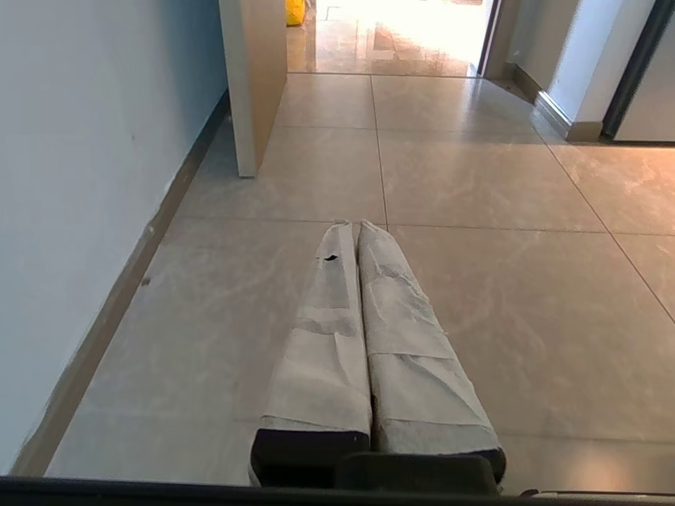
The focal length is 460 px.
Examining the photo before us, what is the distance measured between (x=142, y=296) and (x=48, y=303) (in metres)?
0.320

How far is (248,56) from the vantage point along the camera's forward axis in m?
1.270

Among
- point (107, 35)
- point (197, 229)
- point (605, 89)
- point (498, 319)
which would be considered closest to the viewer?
point (107, 35)

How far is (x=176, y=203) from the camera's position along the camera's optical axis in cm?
132.5

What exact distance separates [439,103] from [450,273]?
113.2 centimetres

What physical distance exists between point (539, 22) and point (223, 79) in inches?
55.36

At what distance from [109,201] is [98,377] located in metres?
0.363

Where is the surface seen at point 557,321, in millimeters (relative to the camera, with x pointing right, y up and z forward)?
(495, -156, 1056)

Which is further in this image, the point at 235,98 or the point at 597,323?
the point at 235,98

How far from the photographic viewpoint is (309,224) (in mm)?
1305

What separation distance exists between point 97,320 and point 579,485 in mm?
928

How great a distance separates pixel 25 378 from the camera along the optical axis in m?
0.678

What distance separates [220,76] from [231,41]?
0.678 m

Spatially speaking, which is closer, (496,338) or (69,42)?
(69,42)

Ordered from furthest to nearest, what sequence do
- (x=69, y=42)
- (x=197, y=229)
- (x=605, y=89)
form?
(x=605, y=89), (x=197, y=229), (x=69, y=42)

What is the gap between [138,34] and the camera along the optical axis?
1.051m

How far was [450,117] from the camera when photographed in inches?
76.05

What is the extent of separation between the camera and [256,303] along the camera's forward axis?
1.054 m

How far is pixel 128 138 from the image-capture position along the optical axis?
3.348 ft

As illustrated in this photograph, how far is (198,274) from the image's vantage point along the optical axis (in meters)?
1.122

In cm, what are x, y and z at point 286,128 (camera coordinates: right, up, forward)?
(-20.3, 48.5, 178.7)

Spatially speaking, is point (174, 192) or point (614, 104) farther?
point (614, 104)

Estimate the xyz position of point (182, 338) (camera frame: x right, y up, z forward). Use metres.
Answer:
(-0.336, -0.186, 0.965)
